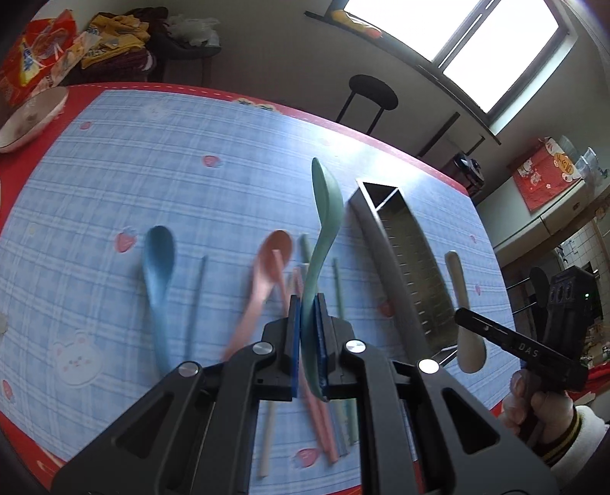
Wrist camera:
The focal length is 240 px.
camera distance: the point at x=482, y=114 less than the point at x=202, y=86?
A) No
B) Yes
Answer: A
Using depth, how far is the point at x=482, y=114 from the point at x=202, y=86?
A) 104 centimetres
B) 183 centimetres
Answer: B
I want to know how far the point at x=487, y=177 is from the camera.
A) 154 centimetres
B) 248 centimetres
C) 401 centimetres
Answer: A
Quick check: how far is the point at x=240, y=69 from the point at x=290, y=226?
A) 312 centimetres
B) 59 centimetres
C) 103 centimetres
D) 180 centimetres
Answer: C
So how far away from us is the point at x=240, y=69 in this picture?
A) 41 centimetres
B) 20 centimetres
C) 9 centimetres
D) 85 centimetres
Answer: D
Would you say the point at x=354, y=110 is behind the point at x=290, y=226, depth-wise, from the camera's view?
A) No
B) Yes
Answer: B
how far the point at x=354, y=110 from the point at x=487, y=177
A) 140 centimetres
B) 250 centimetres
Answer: A
